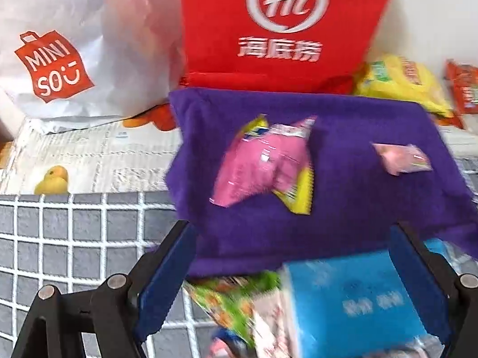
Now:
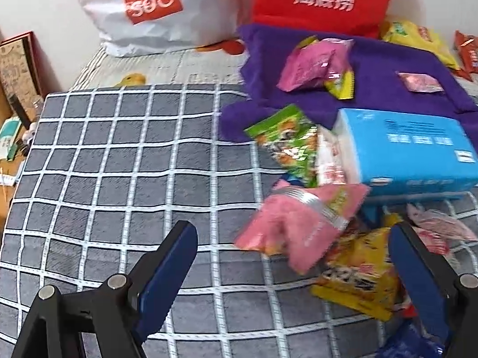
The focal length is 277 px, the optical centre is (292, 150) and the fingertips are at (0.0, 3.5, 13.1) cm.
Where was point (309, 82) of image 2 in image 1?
[251, 195]
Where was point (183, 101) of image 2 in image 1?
[105, 221]
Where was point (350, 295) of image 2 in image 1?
out of view
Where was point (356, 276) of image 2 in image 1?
out of view
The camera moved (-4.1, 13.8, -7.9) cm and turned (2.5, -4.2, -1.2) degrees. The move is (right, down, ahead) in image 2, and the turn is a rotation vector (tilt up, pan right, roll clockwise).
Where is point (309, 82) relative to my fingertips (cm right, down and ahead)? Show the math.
Same point in image 1: (251, 195)
Lens distortion: small
With the camera's turn undone = (251, 195) rotated by (-2.5, 4.2, 1.2) degrees = (270, 206)
Shift in y = 206 − 82 = 124 px
Pixels from centre = 206 − 150 = 56 px
Depth = (focal length × move down − pixels from centre × move ahead) / shift = (277 × 13.8 − 56 × (-7.9)) / 124 = (3822.6 − (-442.4)) / 124 = 4265 / 124 = 34.4 cm
Right of the camera ≈ 2.1 cm
Down from the camera ≈ -8.7 cm
Offset = (right, down, depth) − fingertips = (2.1, -8.7, 34.4) − (0.0, 3.5, 13.1) = (2.1, -12.2, 21.3) cm
Between the fingers? no
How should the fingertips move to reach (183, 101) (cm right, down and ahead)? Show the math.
Same point in image 1: (105, 221)
Lens distortion: too large to triangulate
Estimated depth ≈ 31.4 cm
Right of the camera ≈ -13.2 cm
Down from the camera ≈ -6.0 cm
Offset = (right, down, depth) − fingertips = (-13.2, -6.0, 31.4) − (0.0, 3.5, 13.1) = (-13.2, -9.5, 18.3) cm
Between the fingers? no
